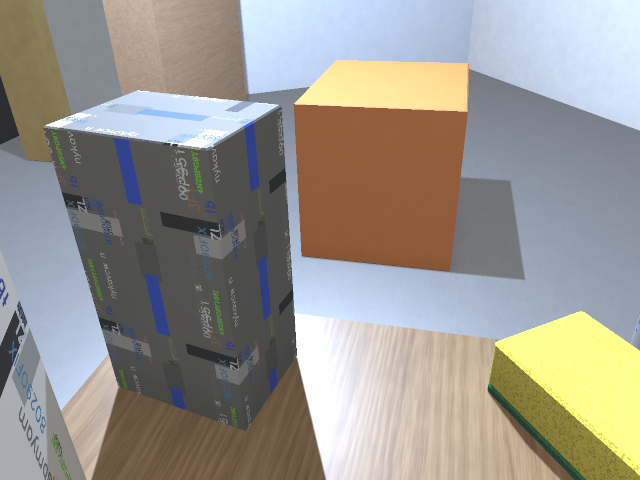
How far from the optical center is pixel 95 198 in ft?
0.86

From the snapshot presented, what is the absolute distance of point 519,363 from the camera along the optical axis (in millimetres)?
294

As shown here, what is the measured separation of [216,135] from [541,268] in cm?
160.9

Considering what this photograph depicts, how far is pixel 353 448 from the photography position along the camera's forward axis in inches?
11.56

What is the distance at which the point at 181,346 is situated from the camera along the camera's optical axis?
11.47 inches

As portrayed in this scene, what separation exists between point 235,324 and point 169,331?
0.141ft

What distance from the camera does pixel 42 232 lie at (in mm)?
1953

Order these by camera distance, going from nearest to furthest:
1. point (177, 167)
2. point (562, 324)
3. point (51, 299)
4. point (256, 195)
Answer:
point (177, 167) → point (256, 195) → point (562, 324) → point (51, 299)

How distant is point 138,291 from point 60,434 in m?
0.08

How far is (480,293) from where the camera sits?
156.3 centimetres

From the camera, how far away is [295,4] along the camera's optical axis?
10.959 ft

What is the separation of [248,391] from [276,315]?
4.5 centimetres

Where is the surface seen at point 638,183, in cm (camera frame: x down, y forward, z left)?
(-22.6, 217.7, -127.6)

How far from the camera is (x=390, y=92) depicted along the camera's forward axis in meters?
1.57

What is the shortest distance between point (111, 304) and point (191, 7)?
7.302 feet

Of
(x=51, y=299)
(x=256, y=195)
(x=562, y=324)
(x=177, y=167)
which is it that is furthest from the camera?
(x=51, y=299)

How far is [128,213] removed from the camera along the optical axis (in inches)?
10.18

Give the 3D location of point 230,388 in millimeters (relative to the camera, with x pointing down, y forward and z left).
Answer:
(80, 292, 48)

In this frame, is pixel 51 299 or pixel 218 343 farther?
pixel 51 299

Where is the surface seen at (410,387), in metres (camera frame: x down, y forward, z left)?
(0.090, 0.331, -0.055)

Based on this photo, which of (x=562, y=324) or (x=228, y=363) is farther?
(x=562, y=324)

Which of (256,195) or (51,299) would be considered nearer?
(256,195)

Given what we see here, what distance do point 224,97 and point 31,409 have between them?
2.60 meters
